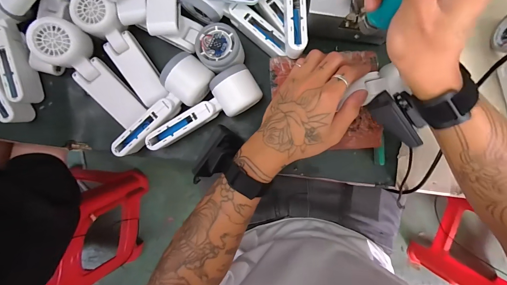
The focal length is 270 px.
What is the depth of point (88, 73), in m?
0.334
